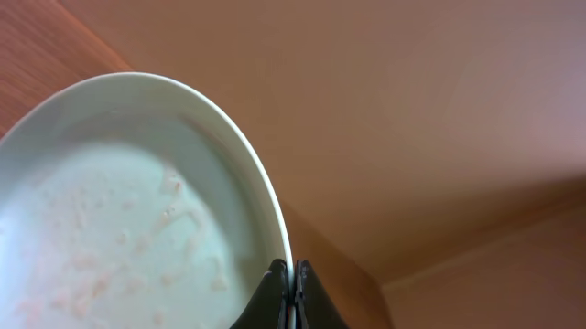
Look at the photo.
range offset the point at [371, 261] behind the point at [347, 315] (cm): 21.7
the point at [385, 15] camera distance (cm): 42.0
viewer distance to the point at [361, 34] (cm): 43.3
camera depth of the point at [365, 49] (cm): 44.9
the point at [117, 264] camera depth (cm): 11.6
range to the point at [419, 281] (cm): 86.2
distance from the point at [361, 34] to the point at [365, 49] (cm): 2.6
